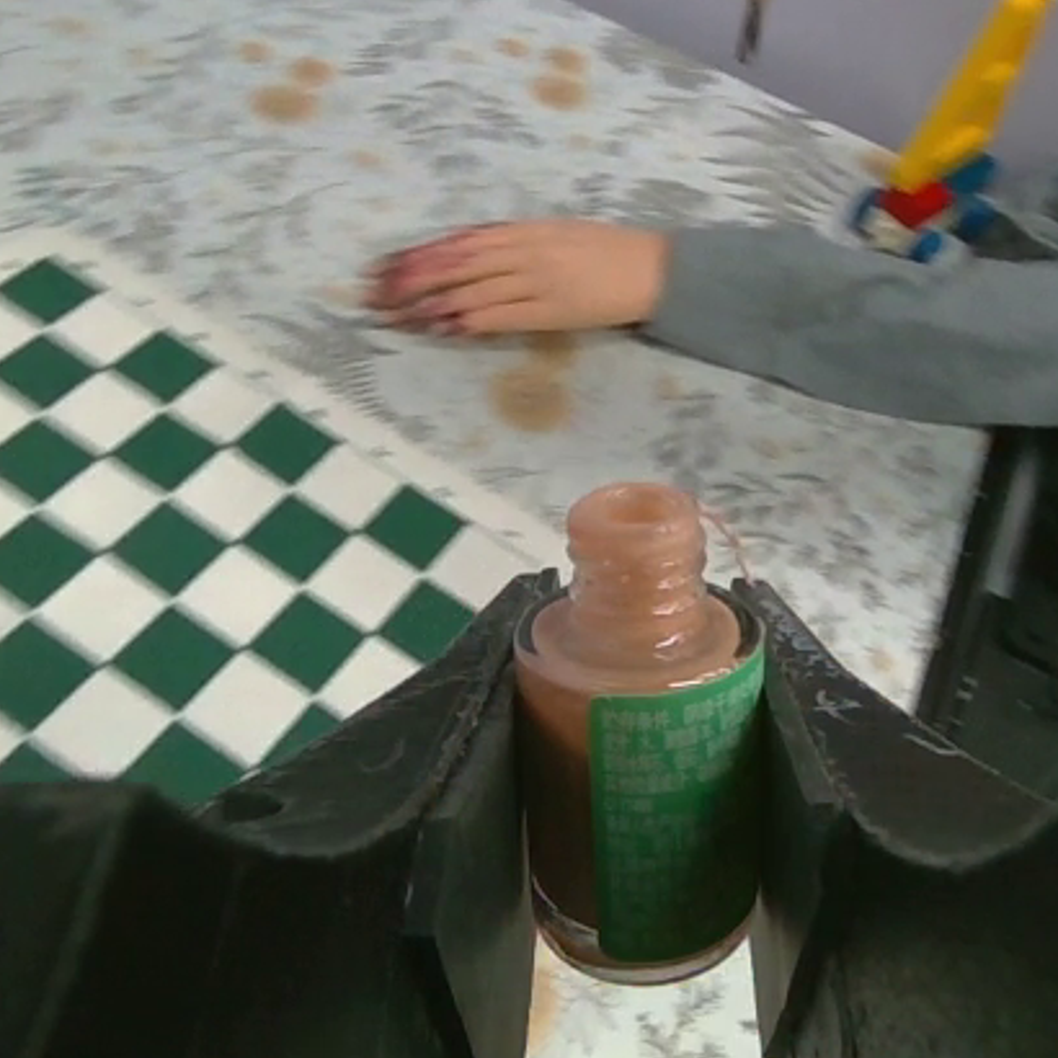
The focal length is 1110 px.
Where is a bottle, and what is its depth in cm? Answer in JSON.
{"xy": [641, 659], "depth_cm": 10.1}
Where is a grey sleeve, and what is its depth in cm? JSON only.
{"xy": [961, 347], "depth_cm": 63.3}
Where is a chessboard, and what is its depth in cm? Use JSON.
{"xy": [39, 553], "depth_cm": 45.8}
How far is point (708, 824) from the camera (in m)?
0.105
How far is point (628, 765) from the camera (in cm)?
10.2
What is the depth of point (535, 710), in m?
0.106
